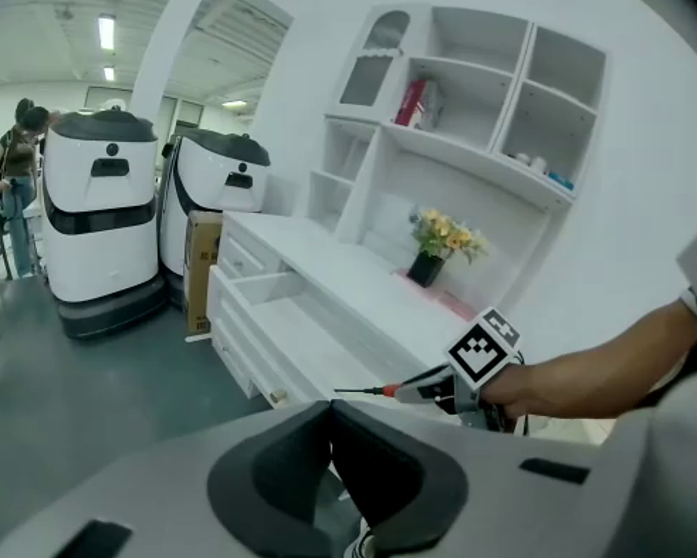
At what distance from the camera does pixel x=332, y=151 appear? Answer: 99.8 cm
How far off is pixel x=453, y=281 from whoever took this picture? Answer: 90.9 cm
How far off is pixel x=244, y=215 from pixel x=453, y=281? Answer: 92.5 cm
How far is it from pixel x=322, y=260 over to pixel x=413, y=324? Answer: 33.1 cm
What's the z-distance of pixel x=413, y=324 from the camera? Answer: 52.9 cm
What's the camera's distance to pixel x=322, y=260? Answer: 66.6 cm
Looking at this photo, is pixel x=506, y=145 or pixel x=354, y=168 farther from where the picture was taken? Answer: pixel x=354, y=168
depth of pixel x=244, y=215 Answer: 79.9 cm
